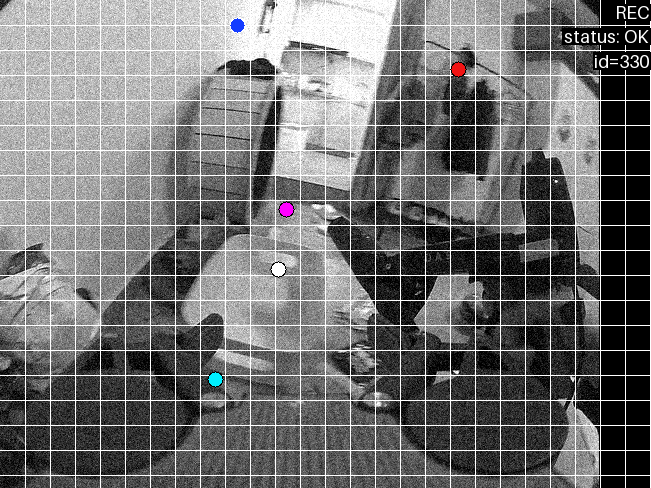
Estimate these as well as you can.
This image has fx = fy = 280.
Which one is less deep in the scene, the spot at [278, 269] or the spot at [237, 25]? the spot at [278, 269]
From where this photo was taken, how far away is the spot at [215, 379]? ~0.26 m
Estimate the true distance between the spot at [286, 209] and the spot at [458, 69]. ~1.65 m
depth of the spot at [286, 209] ~2.01 m
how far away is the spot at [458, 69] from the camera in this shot ~1.44 m
